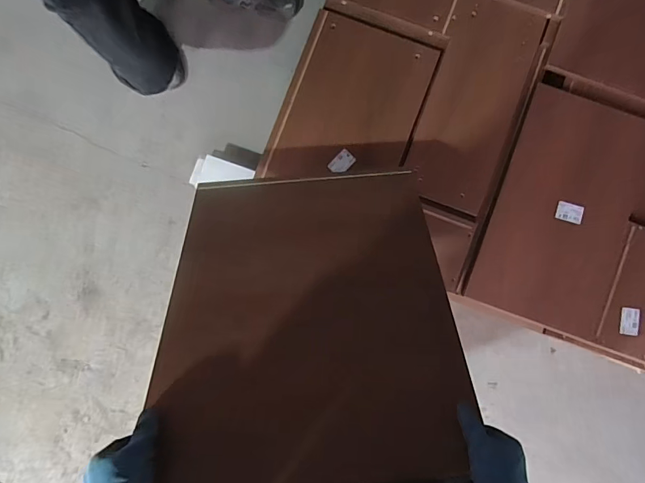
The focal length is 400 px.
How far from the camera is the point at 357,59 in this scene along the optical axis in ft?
3.328

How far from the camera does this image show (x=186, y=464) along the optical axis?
0.505 meters

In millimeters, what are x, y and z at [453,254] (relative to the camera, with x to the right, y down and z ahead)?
(323, 32, 967)

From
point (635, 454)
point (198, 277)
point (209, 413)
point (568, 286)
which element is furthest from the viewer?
point (635, 454)

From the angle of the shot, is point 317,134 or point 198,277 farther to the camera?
point 317,134

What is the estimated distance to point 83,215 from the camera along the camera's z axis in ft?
4.486

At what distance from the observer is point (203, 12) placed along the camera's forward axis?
1.347 metres

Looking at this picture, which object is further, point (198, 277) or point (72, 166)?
point (72, 166)

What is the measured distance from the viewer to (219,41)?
1342mm

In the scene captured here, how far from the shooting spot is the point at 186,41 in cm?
138.0

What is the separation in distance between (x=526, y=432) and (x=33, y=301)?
1.616m

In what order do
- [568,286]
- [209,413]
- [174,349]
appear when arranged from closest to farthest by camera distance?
[209,413]
[174,349]
[568,286]

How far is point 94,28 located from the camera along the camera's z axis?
0.888 meters

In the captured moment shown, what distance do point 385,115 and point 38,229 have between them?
1.164 m

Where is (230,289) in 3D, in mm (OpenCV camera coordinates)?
(-149, 79, 689)

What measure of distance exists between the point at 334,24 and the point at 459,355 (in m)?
0.864

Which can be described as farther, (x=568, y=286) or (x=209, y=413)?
(x=568, y=286)

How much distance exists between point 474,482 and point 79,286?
131.6cm

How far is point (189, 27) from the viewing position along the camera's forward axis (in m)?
1.371

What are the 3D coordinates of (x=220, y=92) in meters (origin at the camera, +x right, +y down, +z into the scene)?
(-0.323, -0.484, 1.346)

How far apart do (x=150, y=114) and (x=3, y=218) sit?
573mm

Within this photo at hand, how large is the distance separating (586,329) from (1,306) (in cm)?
172.8

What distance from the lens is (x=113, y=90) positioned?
138.0 centimetres
